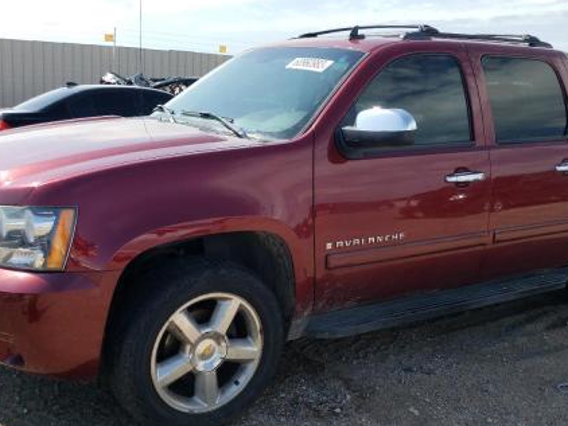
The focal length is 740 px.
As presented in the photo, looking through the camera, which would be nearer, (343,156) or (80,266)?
(80,266)

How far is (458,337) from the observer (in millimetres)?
4794

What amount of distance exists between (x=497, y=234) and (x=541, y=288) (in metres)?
0.71

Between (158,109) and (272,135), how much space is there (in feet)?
4.17

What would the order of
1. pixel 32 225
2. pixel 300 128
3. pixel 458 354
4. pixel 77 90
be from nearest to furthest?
pixel 32 225 → pixel 300 128 → pixel 458 354 → pixel 77 90

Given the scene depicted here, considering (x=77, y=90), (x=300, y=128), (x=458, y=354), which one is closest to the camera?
(x=300, y=128)

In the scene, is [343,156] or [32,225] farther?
[343,156]

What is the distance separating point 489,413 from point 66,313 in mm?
2157

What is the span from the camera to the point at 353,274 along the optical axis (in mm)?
3853

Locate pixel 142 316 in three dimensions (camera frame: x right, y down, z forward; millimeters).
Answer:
(-609, 445, 3179)

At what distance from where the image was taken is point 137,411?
10.7 ft

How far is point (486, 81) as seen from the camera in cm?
442

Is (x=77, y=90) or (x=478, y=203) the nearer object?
(x=478, y=203)

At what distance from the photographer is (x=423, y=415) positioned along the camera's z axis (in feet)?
12.1

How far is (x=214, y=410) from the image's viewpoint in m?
3.45

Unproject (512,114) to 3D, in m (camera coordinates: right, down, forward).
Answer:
(1.40, -0.60, 4.53)

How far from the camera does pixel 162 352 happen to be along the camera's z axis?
3404 mm

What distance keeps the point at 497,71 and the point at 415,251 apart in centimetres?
131

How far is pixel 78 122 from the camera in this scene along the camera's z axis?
4359mm

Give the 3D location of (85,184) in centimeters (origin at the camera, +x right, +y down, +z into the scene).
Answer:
(-81, -11, 306)

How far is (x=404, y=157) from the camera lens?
394 cm

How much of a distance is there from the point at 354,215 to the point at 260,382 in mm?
960

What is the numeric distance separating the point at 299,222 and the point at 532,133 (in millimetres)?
1886
